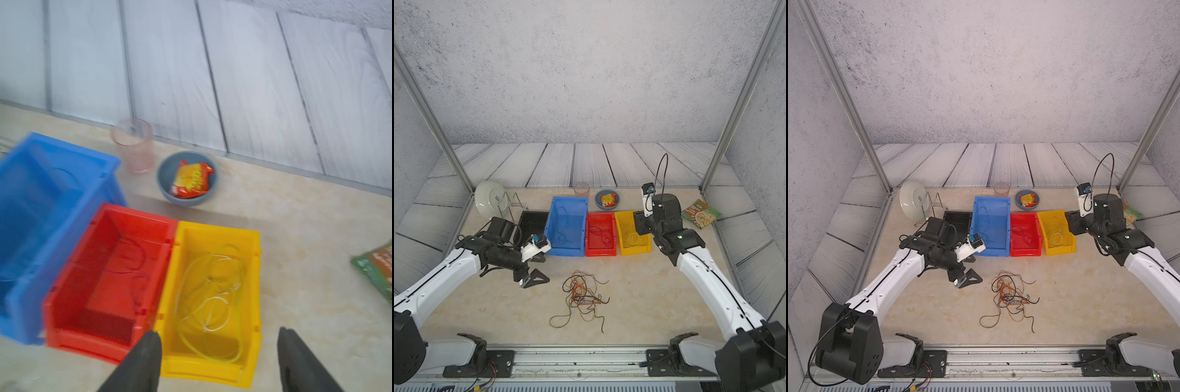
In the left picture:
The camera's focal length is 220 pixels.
In 3D, how far are the fingertips from the yellow bin at (252, 282)? Report lengths in centimeters. Tell me briefly.
Close to 19.3 centimetres.
